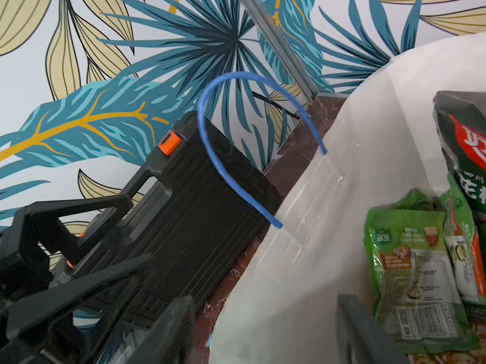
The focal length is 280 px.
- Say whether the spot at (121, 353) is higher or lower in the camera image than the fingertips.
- lower
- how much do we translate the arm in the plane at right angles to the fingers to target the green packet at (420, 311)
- 180 mm to the right / 206 mm down
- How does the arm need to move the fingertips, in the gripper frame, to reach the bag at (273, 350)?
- 9 mm to the right / 173 mm down / 85 mm forward
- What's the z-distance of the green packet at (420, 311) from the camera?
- 316 mm
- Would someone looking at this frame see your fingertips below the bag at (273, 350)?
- no
